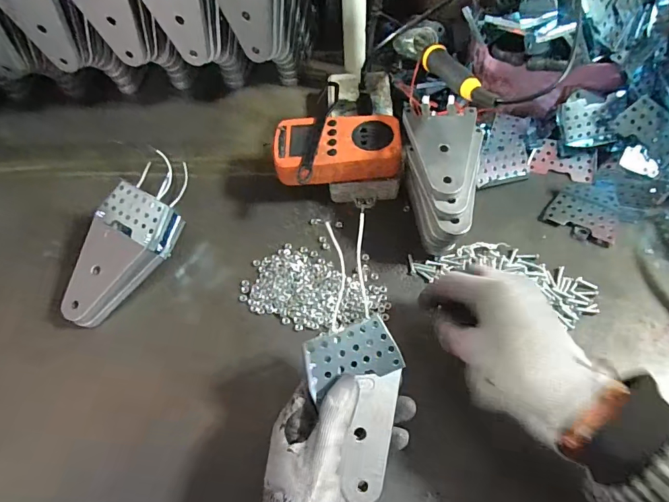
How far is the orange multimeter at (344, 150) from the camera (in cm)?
42.9
